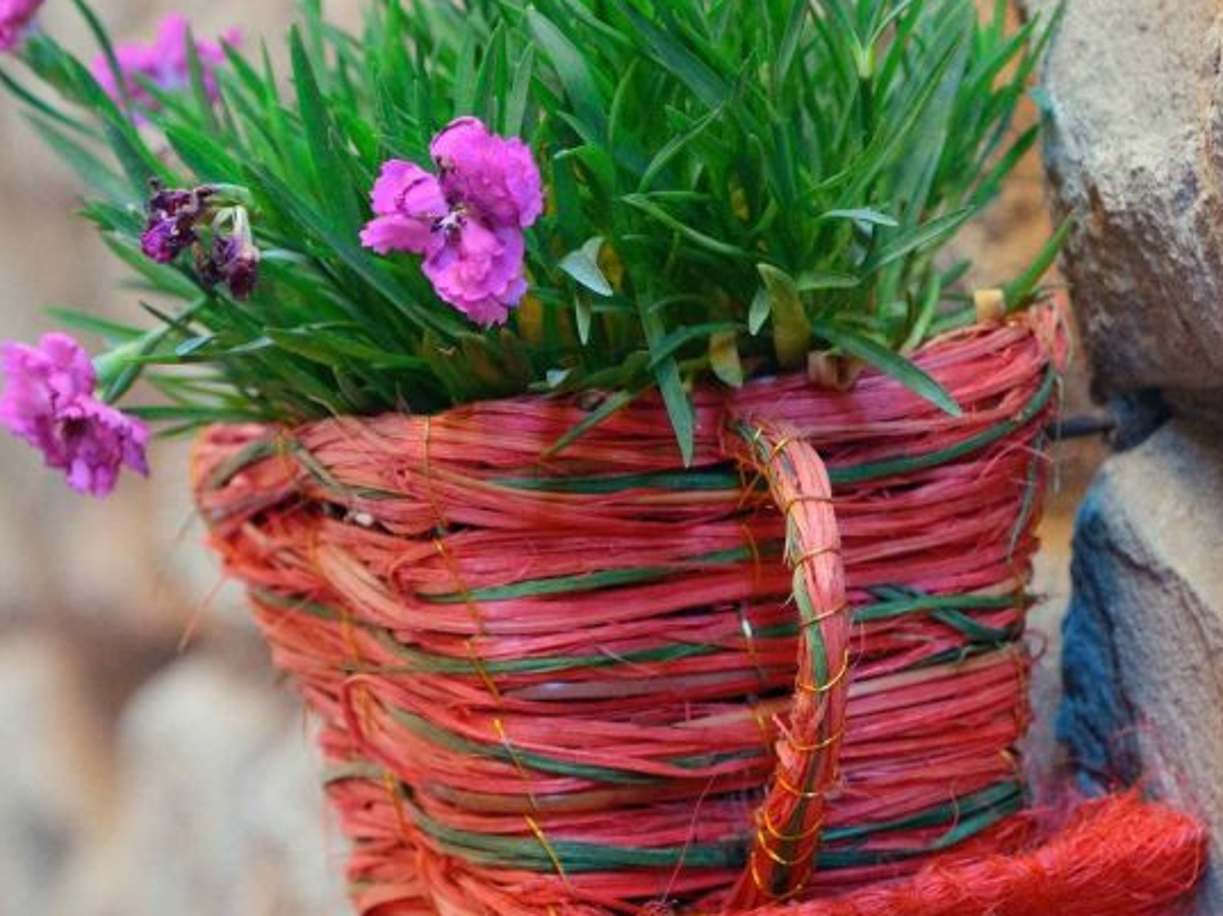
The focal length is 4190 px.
**Question:** What depth does the camera see the green grass-like foliage at?
(a) 0.659 metres
(b) 0.419 metres
(c) 1.036 metres
(d) 1.630 metres
**Answer:** a

**Question:** how far is the hanging planter @ x=611, y=468 from the red woven basket @ x=666, y=723 in real life
(a) 0.011 metres
(b) 0.006 metres
(c) 0.022 metres
(d) 0.042 metres
**Answer:** d

